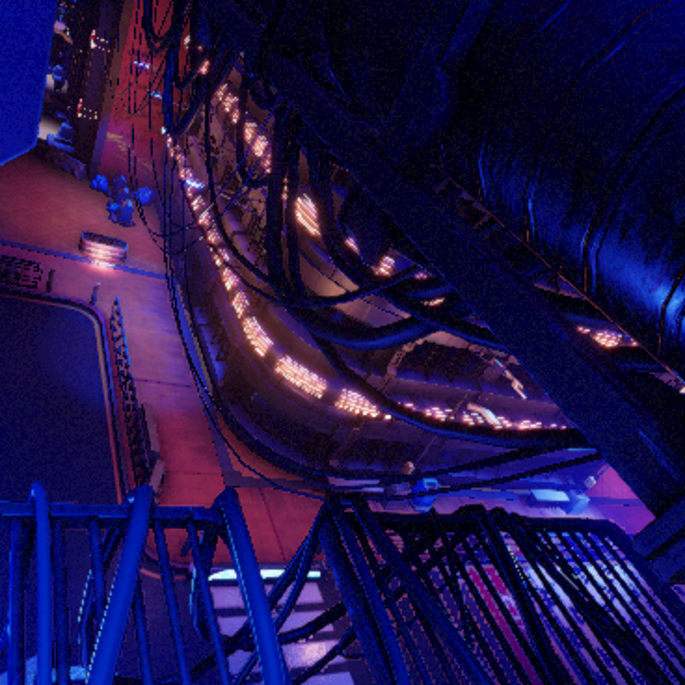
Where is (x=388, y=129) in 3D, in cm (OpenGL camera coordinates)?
(24, 117, -359)

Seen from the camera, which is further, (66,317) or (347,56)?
(66,317)

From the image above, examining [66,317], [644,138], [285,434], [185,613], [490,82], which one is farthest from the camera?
[66,317]

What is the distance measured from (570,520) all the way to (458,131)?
9.89 ft

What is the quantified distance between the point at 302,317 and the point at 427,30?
3.01 m

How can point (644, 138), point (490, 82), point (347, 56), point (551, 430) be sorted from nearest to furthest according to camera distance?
1. point (644, 138)
2. point (490, 82)
3. point (551, 430)
4. point (347, 56)

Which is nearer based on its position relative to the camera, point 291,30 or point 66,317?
point 291,30

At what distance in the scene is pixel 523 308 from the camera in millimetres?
2480

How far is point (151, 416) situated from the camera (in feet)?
68.0

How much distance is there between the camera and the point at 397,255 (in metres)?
18.8

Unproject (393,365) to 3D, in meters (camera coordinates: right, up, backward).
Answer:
(1.71, -0.92, -20.91)

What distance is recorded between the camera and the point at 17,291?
81.1 ft

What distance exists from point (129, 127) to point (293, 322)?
71.6 feet

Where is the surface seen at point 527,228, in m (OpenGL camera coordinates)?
(0.94, 0.56, -3.26)

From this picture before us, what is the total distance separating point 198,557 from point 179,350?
24.5 metres

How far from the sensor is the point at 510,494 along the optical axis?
2904cm

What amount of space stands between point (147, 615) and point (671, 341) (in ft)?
54.1

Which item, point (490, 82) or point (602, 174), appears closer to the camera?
point (602, 174)

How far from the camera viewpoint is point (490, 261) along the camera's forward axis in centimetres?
271

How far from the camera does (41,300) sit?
82.7ft

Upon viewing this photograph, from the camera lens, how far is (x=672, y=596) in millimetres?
4441

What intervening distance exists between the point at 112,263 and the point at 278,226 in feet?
82.9

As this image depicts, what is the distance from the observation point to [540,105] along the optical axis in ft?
9.86
